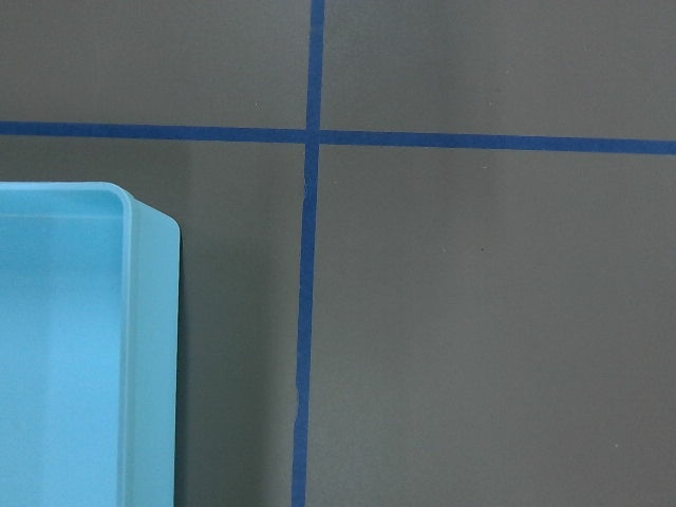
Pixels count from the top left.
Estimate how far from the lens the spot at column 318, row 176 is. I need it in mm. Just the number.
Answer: 367
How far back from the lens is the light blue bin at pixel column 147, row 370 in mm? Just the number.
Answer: 293
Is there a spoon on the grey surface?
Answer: No, there isn't.
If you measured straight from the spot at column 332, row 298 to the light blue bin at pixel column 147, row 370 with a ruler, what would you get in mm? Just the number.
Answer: 137
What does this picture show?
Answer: It shows a plain grey surface with two dark blue lines crossing on it, and part of a light blue bin at the left edge.
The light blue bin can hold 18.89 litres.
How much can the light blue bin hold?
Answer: The light blue bin can hold 18.89 litres.
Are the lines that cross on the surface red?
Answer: No, the lines that cross on the surface are dark blue.
